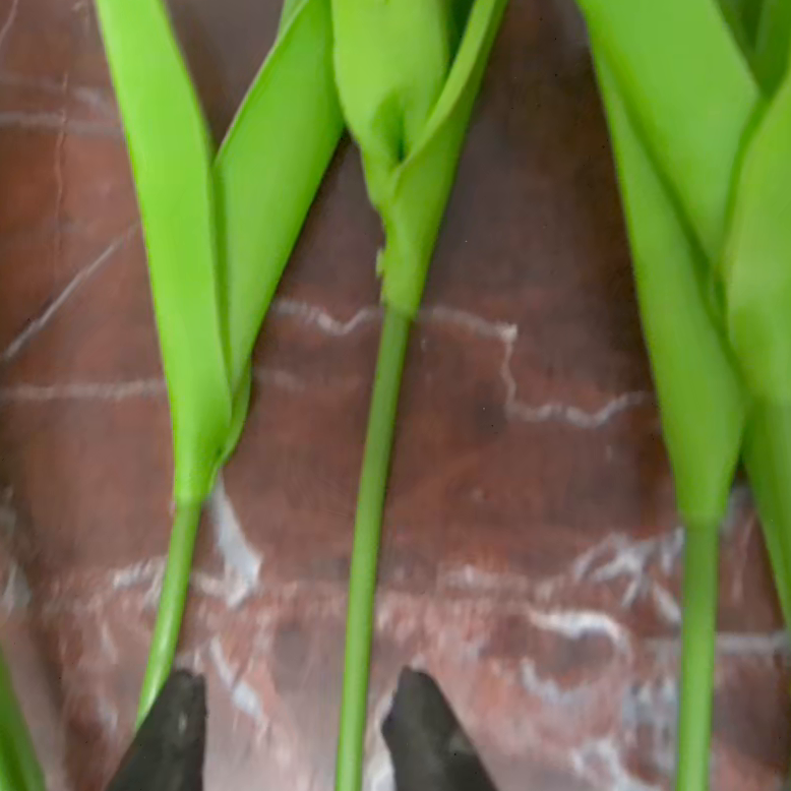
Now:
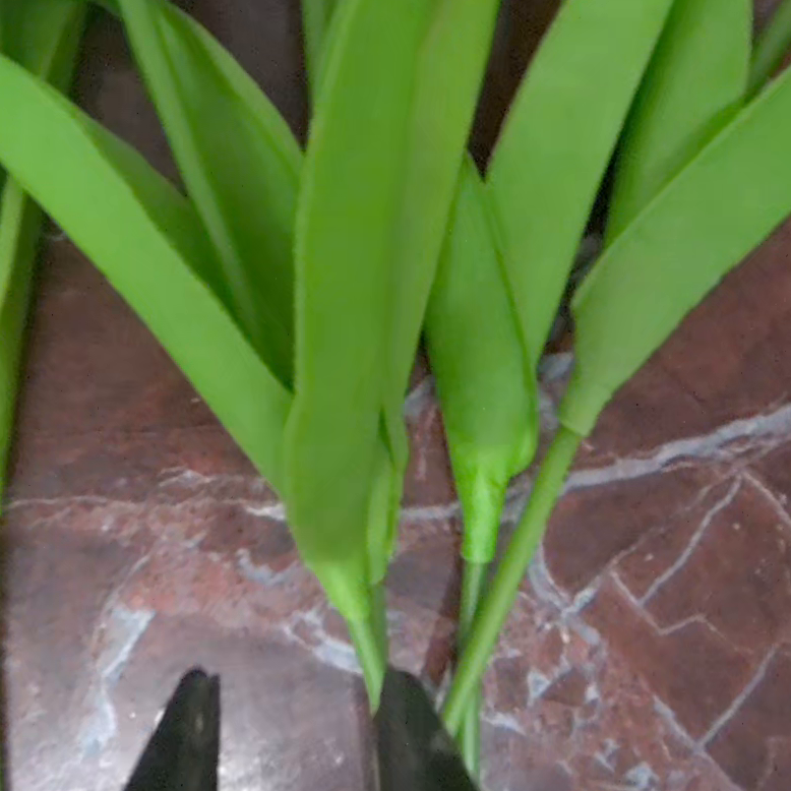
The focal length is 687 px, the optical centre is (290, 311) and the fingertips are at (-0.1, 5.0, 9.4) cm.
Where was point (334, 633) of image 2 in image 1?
[632, 771]
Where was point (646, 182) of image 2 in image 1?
out of view
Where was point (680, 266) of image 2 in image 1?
out of view
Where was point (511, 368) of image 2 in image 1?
out of view
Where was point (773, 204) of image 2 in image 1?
out of view
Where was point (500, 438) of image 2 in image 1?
out of view
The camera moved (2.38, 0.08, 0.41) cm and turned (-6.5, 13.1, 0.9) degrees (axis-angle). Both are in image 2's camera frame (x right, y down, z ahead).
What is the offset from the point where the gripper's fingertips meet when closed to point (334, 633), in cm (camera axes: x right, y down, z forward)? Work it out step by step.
Match in image 1: (632, 771)
Lens distortion: small
With the camera's turn undone = (632, 771) rotated by (6.5, -13.1, -0.9) degrees = (444, 632)
Parallax in x = 444 - 334 = 110 px
Pixels from centre = 444 - 290 = 154 px
Depth = (focal length * move right - pixels from centre * move ahead) / parallax = (687 * 2.38 - 154 * 0.41) / 110 = (1635.06 - 63.14) / 110 = 1571.92 / 110 = 14.3 cm
Right of the camera ≈ 0.9 cm
Down from the camera ≈ 6.3 cm
From the fingertips = (right, down, depth) - fingertips = (0.9, 6.3, 14.3) - (-0.1, 5.0, 9.4) = (1.0, 1.3, 4.9) cm
Is that point where the fingertips would close? no
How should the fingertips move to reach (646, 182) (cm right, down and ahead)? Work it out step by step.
Match in image 1: out of view, so can't triangulate
Estimated depth ≈ 11.8 cm
Right of the camera = (x - centre x) * depth / focal length = (646 - 290) * 11.8 / 687 = 6.1 cm
Down from the camera = (y - centre y) * depth / focal length = (182 - 311) * 11.8 / 687 = -2.2 cm
From the fingertips = (right, down, depth) - fingertips = (6.1, -2.2, 11.8) - (-0.1, 5.0, 9.4) = (6.2, -7.2, 2.4) cm
Is that point where the fingertips would close? no
